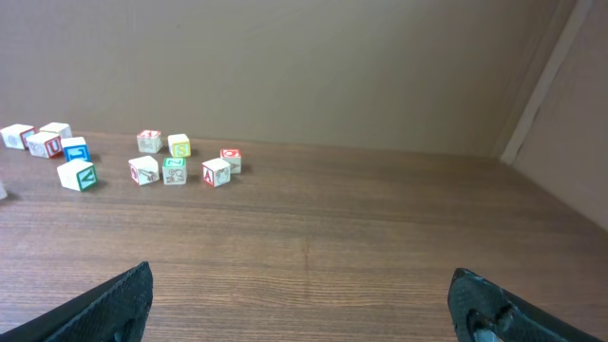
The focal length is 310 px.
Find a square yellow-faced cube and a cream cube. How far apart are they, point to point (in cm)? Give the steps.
Square yellow-faced cube: pixel (180, 150), depth ≈ 52.0 cm
Cream cube: pixel (15, 133), depth ≈ 47.7 cm
Difference across the image ≈ 24.4 cm
Depth difference = 52.0 − 47.7 = 4.3 cm
Distance = √(difference across the image² + depth difference²) = √(24.4² + 4.3²) = 24.8 cm
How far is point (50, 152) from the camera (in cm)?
47.4
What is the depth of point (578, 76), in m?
0.556
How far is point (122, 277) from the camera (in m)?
0.080
